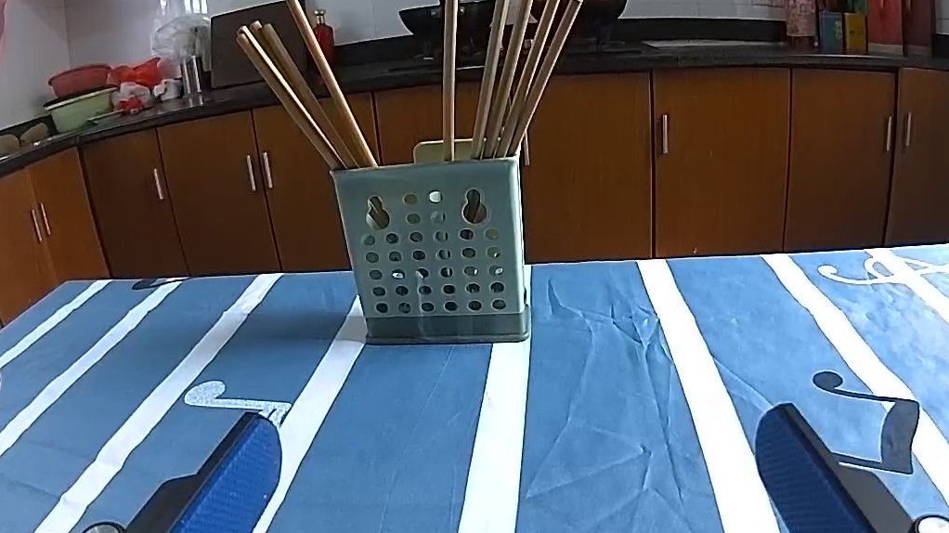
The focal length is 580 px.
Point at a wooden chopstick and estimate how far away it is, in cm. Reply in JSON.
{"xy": [266, 33], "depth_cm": 31.7}
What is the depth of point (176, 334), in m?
0.465
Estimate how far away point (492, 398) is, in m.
0.369
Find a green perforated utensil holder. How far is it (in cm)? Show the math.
Position in the image: (430, 230)
Edge pixels: (351, 260), (522, 247)
Apparent size = √((522 - 351)² + (260 - 247)²) = 171 px
Physical size ≈ 12.9 cm
Depth = focal length · physical size / apparent size = 580 · 12.9 / 171 = 43.8 cm
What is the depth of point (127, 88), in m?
1.865
